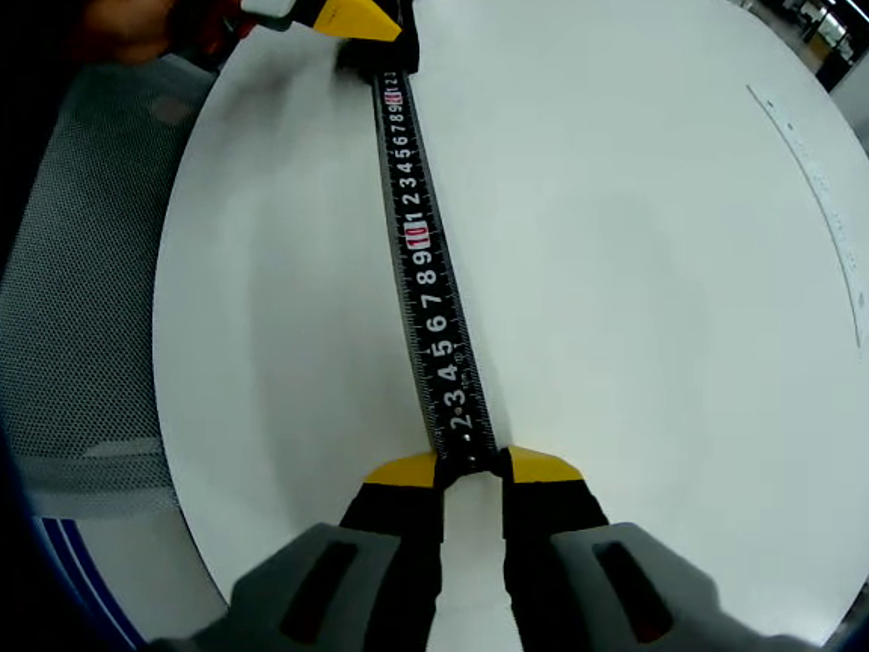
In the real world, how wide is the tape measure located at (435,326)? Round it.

2 centimeters.

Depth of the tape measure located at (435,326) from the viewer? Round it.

12 centimeters.

